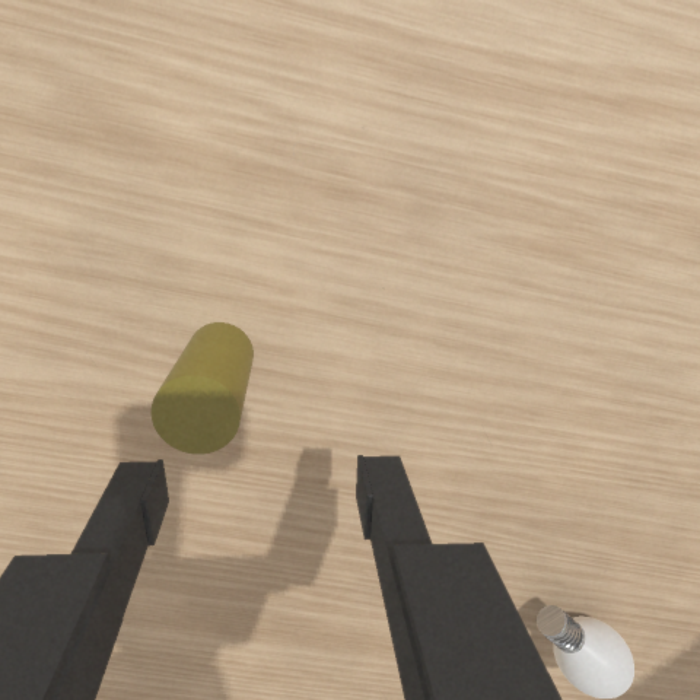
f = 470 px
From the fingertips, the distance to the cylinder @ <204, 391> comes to 33 mm.
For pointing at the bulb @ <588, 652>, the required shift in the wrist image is down.
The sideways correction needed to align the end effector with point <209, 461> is 31 mm to the left.
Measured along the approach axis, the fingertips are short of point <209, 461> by 68 mm.
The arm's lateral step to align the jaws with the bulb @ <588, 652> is 162 mm to the right.
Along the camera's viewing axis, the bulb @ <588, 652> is 240 mm out.
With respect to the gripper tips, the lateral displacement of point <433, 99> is 65 mm to the right.
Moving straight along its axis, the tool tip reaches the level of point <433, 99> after 76 mm.
